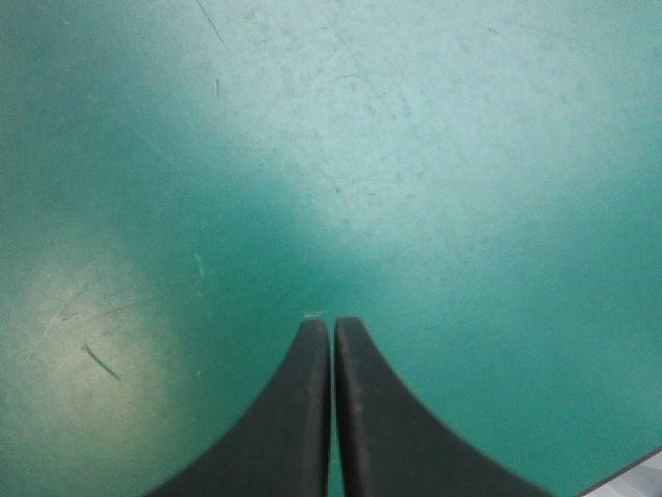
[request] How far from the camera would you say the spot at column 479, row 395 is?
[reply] Approximately 22.4 cm
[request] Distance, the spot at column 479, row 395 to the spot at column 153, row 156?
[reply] Approximately 17.0 cm
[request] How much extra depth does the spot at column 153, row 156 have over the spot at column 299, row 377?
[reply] Approximately 11.5 cm
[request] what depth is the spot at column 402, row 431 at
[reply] Approximately 7.3 cm
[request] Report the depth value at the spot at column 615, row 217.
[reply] Approximately 22.3 cm
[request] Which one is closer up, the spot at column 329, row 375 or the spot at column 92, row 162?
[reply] The spot at column 329, row 375
